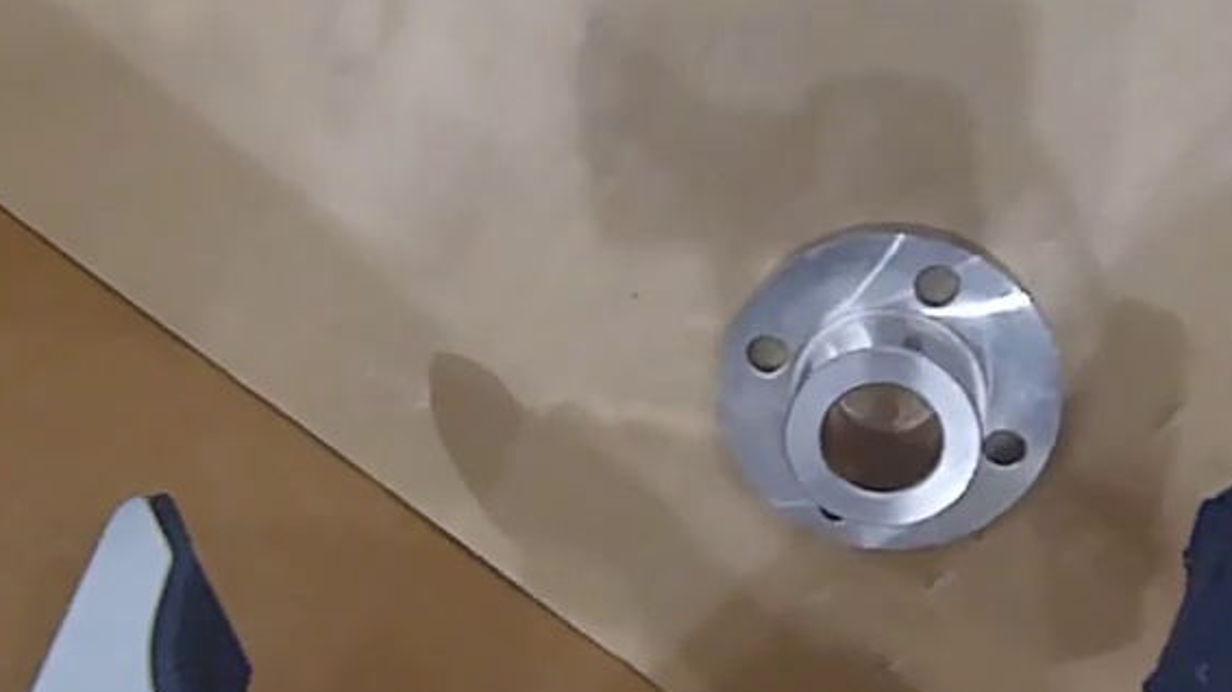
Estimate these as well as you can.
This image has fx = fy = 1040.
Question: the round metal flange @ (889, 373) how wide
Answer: Approximately 6 cm.

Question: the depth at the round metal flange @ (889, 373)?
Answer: The round metal flange @ (889, 373) sits about 16 cm away.

